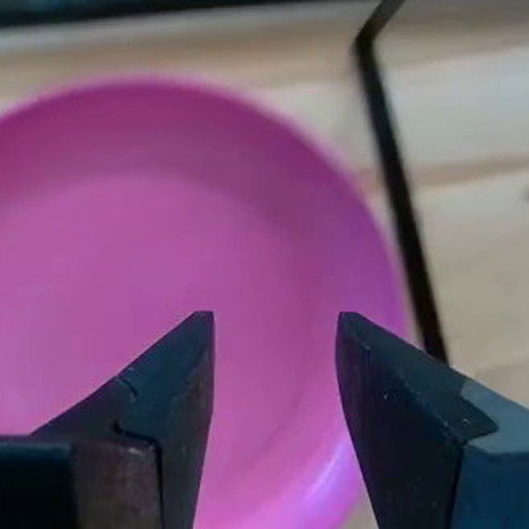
Question: What is the projected distance from the fingertips to the pink plate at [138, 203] along the approach direction in centimeters? Digits only.
Answer: 11.3

Question: Where's the pink plate relative to the claw, left or right?
Answer: left

